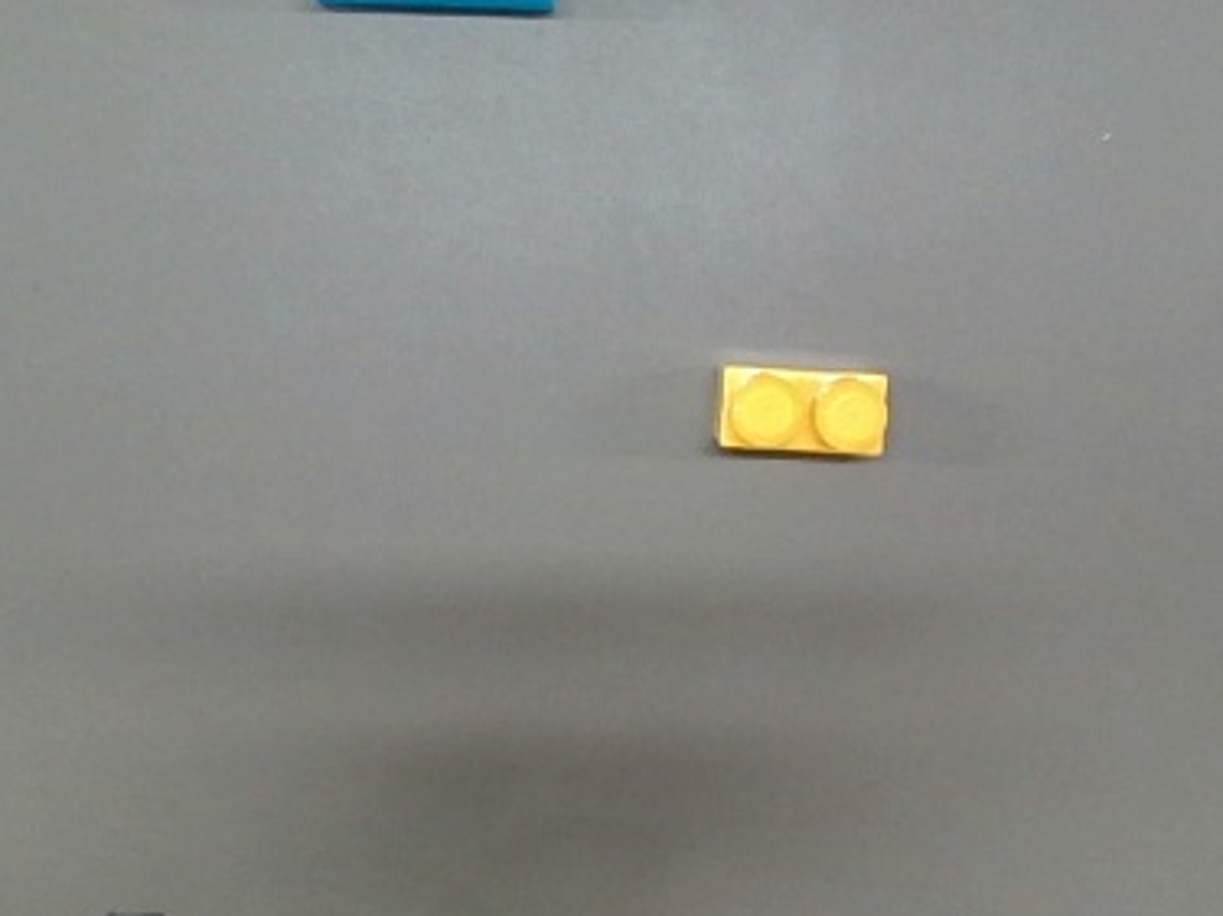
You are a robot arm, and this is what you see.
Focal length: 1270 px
grip width for the yellow block (cm):
3.1
the yellow block longest visible dimension (cm):
6.2
